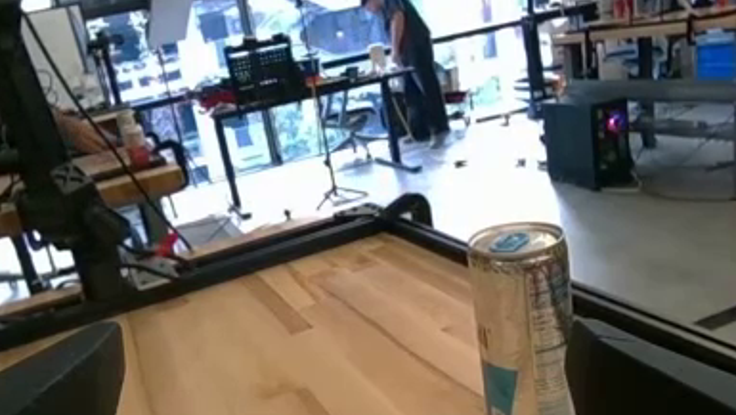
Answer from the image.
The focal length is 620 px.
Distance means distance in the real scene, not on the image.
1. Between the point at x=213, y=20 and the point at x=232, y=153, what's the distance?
92 cm.
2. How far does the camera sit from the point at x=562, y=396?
36 cm.
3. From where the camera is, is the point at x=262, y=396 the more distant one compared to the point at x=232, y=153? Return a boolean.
False
